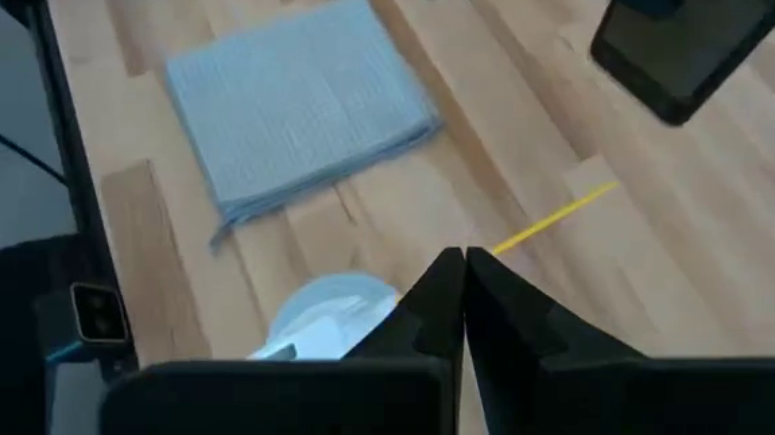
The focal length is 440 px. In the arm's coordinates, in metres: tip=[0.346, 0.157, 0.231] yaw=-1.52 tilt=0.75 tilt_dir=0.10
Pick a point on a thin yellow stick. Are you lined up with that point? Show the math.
Thin yellow stick: at (555, 216)
Where the gripper would land if it went straight down: (451, 342)
Gap right in the picture ≈ 0.085 m
Gap up in the picture ≈ 0.097 m
Picture right, in the arm's axes = (cos(yaw), sin(yaw)) = (cos(-1.52), sin(-1.52)) = (0.051, -0.999)
Picture up, in the arm's axes = (-sin(yaw), cos(yaw)) = (0.999, 0.051)
Move = gap right * picture right + gap up * picture up = 0.085 * (0.051, -0.999) + 0.097 * (0.999, 0.051) = (0.101, -0.080) m
Goal = tip + move = (0.346, 0.157) + (0.101, -0.080) = (0.447, 0.077) m
Distance to move = sqrt(0.101^2 + (-0.080)^2) = 0.129 m
Lined up (within 0.02 m)? 0.129 >= 0.02, so no
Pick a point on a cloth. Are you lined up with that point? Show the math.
Cloth: at (299, 98)
Where the gripper would land if it went straight down: (451, 342)
Gap right in the picture ≈ -0.131 m
Gap up in the picture ≈ 0.204 m
Picture right, in the arm's axes = (cos(yaw), sin(yaw)) = (cos(-1.52), sin(-1.52)) = (0.051, -0.999)
Picture up, in the arm's axes = (-sin(yaw), cos(yaw)) = (0.999, 0.051)
Move = gap right * picture right + gap up * picture up = -0.131 * (0.051, -0.999) + 0.204 * (0.999, 0.051) = (0.197, 0.141) m
Goal = tip + move = (0.346, 0.157) + (0.197, 0.141) = (0.543, 0.298) m
Distance to move = sqrt(0.197^2 + 0.141^2) = 0.242 m
Lined up (within 0.02 m)? 0.242 >= 0.02, so no
